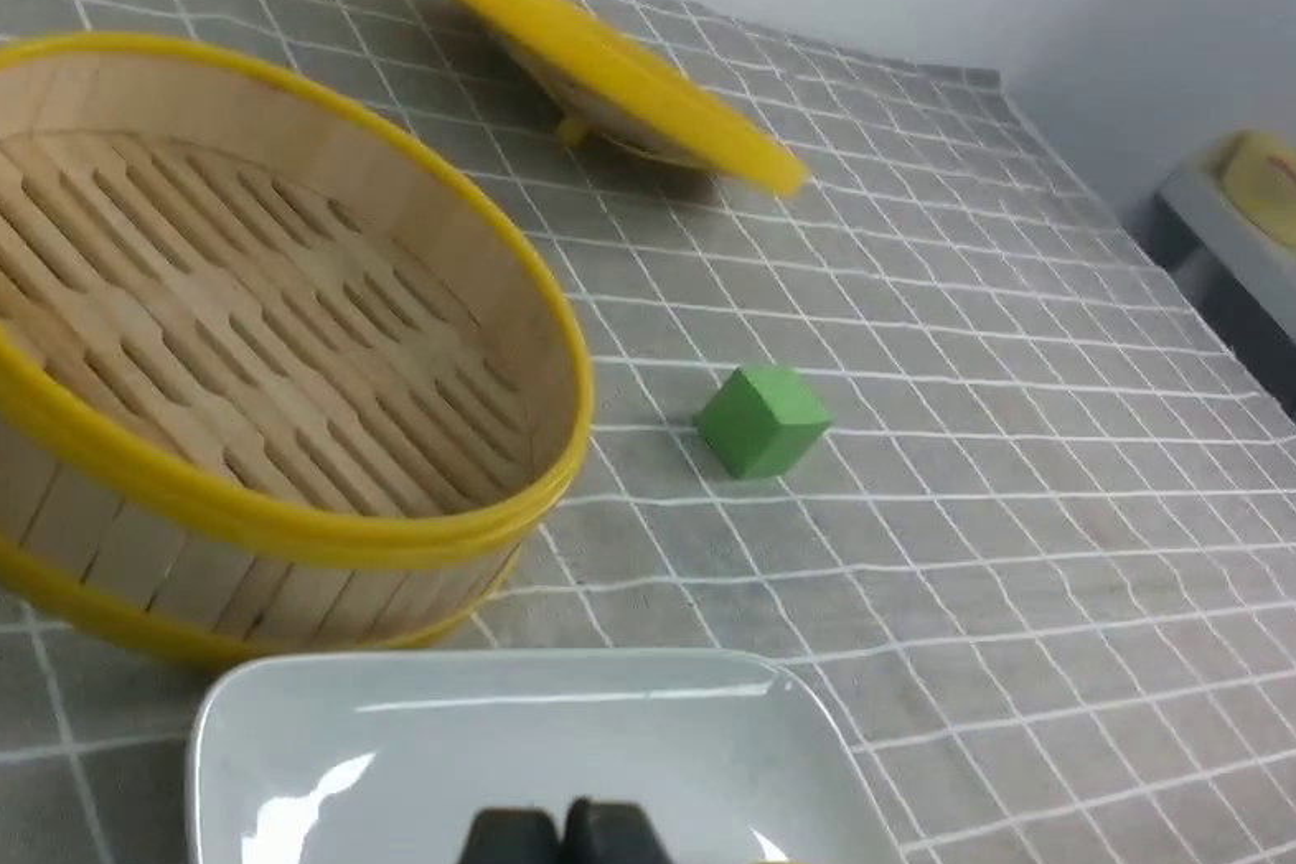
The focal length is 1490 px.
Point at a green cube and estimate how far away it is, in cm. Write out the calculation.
Pixel: (762, 417)
Edge pixels: (721, 460), (802, 379)
Size in the image = √((802 - 721)² + (460 - 379)²) = 115 px
Real size ≈ 4.7 cm
Distance = focal length · real size / size in the image = 1490 · 4.7 / 115 = 60.9 cm
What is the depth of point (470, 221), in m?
0.533
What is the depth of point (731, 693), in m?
0.498
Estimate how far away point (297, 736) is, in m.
0.406
